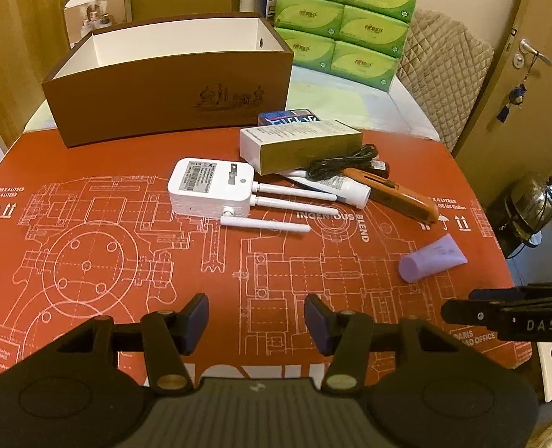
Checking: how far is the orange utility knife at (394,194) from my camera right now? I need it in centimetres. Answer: 31.6 cm, roughly.
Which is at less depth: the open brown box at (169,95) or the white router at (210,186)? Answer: The white router, by the look of it.
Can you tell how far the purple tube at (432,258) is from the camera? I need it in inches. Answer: Close to 10.9 in.
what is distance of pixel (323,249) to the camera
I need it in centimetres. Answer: Roughly 29.3 cm.
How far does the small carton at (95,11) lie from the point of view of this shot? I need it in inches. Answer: The camera is 14.5 in from the small carton at (95,11).
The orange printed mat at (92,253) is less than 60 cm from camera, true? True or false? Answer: true
